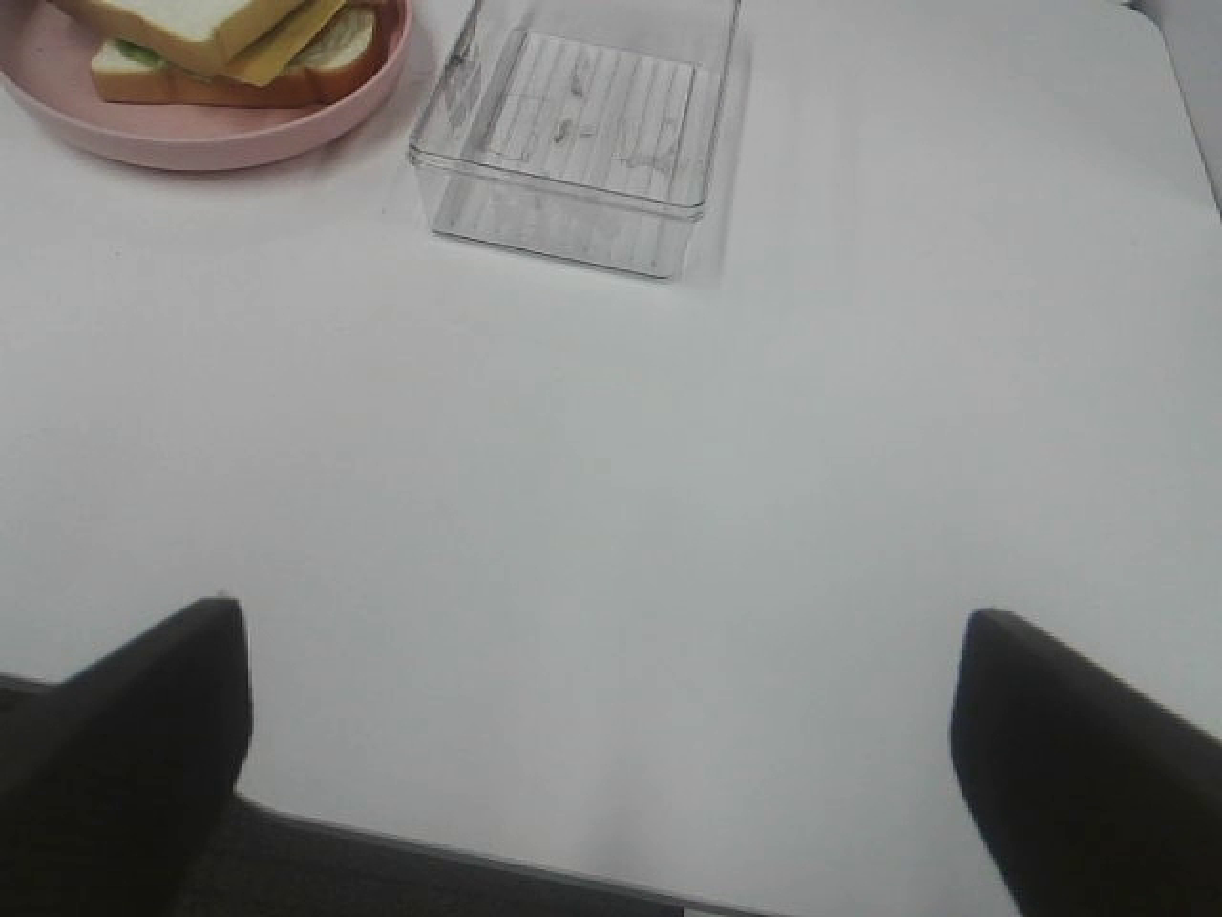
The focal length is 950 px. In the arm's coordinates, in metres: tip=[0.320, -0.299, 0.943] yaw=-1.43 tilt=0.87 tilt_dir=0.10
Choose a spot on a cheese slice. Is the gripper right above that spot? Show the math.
Cheese slice: pixel (270, 56)
Where the gripper would land: (560, 843)
Offset right in the image ≈ -0.145 m
Offset up in the image ≈ 0.349 m
Image right, in the arm's axes = (cos(yaw), sin(yaw)) = (cos(-1.43), sin(-1.43)) = (0.140, -0.990)
Image up, in the arm's axes = (-sin(yaw), cos(yaw)) = (0.990, 0.140)
Move = offset right × image right + offset up × image up = -0.145 × (0.140, -0.990) + 0.349 × (0.990, 0.140) = (0.325, 0.192) m
New position = tip + move = (0.320, -0.299) + (0.325, 0.192) = (0.645, -0.107) m
Length of the move = √(0.325² + 0.192²) = 0.377 m
Lined up (within 0.02 m)? 0.377 ≥ 0.02, so no
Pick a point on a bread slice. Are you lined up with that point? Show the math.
Bread slice: pixel (340, 58)
Where the gripper would land: (560, 843)
Offset right in the image ≈ -0.115 m
Offset up in the image ≈ 0.359 m
Image right, in the arm's axes = (cos(yaw), sin(yaw)) = (cos(-1.43), sin(-1.43)) = (0.140, -0.990)
Image up, in the arm's axes = (-sin(yaw), cos(yaw)) = (0.990, 0.140)
Move = offset right × image right + offset up × image up = -0.115 × (0.140, -0.990) + 0.359 × (0.990, 0.140) = (0.339, 0.164) m
New position = tip + move = (0.320, -0.299) + (0.339, 0.164) = (0.659, -0.135) m
Length of the move = √(0.339² + 0.164²) = 0.377 m
Lined up (within 0.02 m)? 0.377 ≥ 0.02, so no
